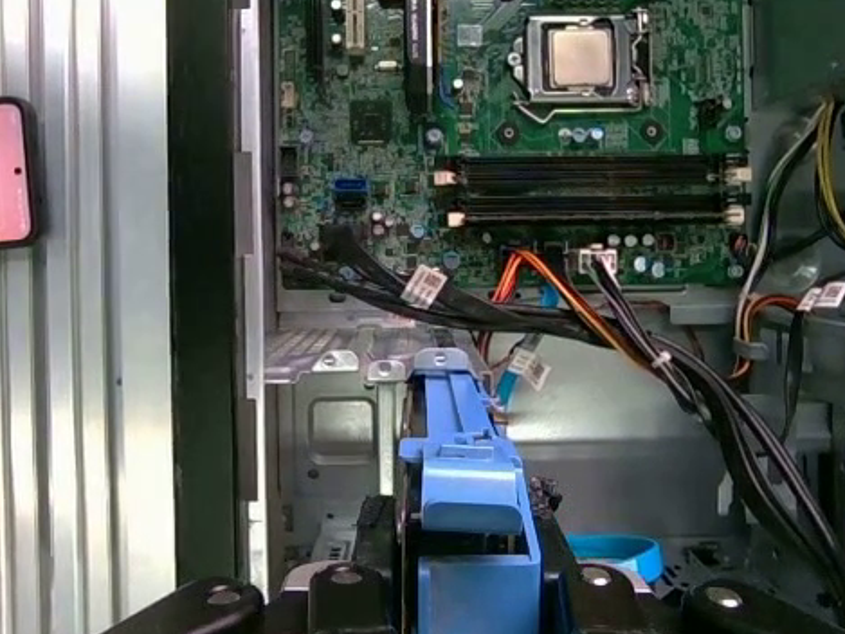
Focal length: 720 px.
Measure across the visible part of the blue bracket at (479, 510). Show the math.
Actual span ~ 1.9 cm
Opposite edges: (422, 516), (528, 506)
Span in the image = sqrt((528 - 422)**2 + (516 - 506)**2) = 106 px
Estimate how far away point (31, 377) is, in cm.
38.6
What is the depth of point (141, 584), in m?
0.387
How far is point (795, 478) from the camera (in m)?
0.279
